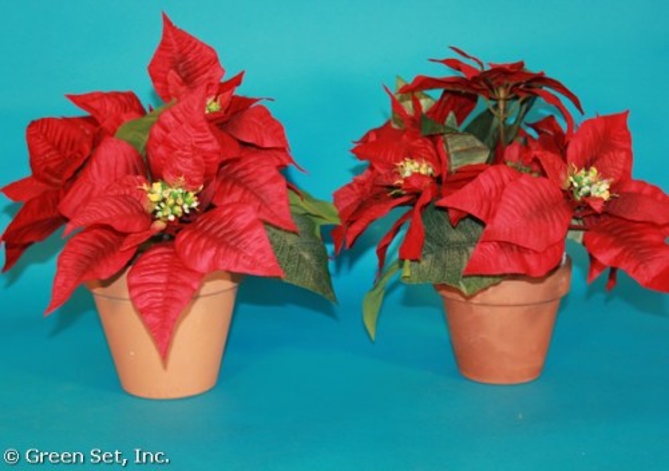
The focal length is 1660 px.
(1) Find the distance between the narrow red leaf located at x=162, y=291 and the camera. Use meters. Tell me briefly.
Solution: Its depth is about 1.54 m.
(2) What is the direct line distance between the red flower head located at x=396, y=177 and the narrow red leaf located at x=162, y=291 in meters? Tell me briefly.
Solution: Approximately 0.29 m.
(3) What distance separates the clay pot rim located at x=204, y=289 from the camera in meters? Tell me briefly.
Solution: Looks like 1.64 m.
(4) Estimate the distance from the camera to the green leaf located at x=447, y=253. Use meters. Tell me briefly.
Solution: It's 1.63 m away.
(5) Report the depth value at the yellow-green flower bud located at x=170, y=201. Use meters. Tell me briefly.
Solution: Somewhere near 1.57 m.
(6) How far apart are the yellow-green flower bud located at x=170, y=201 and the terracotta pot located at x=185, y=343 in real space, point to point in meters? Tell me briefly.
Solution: About 0.16 m apart.
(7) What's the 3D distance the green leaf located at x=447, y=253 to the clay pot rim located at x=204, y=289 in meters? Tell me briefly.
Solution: About 0.24 m apart.
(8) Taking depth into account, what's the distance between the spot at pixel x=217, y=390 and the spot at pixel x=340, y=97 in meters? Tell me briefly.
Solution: Estimated: 0.47 m.
